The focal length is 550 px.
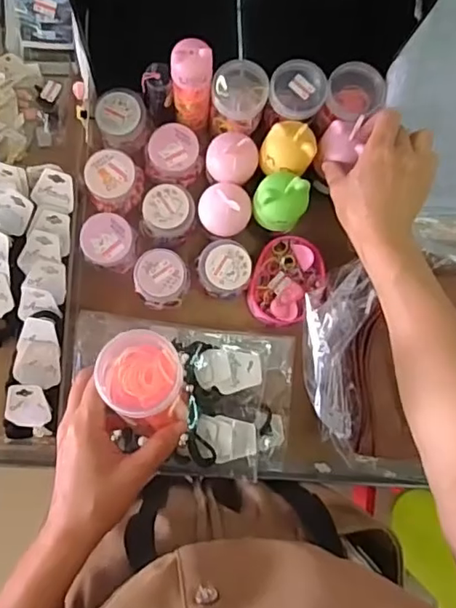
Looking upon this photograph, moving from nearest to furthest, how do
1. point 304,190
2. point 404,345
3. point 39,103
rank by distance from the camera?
1. point 404,345
2. point 304,190
3. point 39,103

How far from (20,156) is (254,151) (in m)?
0.258

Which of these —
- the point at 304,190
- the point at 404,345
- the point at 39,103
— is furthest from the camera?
the point at 39,103

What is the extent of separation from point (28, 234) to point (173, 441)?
293mm

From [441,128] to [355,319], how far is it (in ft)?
0.666

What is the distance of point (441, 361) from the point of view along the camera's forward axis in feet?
1.315

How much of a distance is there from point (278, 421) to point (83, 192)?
32.1cm

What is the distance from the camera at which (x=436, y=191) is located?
1.792 feet

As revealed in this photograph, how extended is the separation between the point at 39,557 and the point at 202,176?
0.405 meters

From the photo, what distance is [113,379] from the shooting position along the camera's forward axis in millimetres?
380

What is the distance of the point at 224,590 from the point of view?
30.4cm

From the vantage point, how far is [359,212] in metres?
0.478

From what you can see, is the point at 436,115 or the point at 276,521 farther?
the point at 436,115

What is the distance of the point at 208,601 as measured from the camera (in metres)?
0.297

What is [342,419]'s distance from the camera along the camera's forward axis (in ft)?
1.829

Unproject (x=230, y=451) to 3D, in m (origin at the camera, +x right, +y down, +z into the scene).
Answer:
(0.002, 0.143, 0.536)

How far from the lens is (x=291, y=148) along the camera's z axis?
21.06 inches

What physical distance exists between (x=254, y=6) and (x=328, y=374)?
40.3 centimetres

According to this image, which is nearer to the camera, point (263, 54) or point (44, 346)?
point (44, 346)

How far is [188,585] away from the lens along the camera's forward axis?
1.008 ft

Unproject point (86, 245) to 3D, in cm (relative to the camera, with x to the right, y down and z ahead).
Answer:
(-14.5, -6.0, 54.8)

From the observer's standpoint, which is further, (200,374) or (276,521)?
(200,374)

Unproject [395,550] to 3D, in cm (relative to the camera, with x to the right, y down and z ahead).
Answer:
(14.4, 21.4, 49.1)
